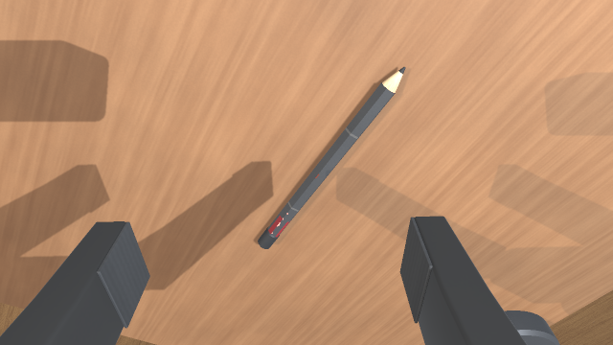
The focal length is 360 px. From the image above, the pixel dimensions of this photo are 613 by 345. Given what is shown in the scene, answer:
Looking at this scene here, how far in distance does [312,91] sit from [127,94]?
0.303 ft

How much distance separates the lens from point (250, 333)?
1.003 feet

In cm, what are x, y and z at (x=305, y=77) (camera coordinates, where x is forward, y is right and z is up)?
(17.7, -0.1, 4.7)

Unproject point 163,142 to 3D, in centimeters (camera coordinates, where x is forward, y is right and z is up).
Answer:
(19.6, -7.8, 1.6)

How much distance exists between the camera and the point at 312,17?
0.161m

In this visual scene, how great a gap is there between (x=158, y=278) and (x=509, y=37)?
263 millimetres

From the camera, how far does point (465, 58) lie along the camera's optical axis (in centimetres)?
17.4

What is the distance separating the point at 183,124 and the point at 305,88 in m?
0.067

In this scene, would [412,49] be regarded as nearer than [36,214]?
Yes

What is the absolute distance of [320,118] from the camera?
0.624 feet

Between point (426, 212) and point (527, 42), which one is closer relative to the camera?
point (527, 42)

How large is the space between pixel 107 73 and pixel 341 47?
113 millimetres

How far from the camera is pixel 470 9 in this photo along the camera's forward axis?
161mm

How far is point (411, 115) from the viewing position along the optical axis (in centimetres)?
19.1

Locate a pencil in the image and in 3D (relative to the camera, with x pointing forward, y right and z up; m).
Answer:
[332, 157], at (0.194, 0.014, 0.008)

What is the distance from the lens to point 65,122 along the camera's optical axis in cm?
18.7

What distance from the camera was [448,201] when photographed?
0.226 meters

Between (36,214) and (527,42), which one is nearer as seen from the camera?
(527,42)
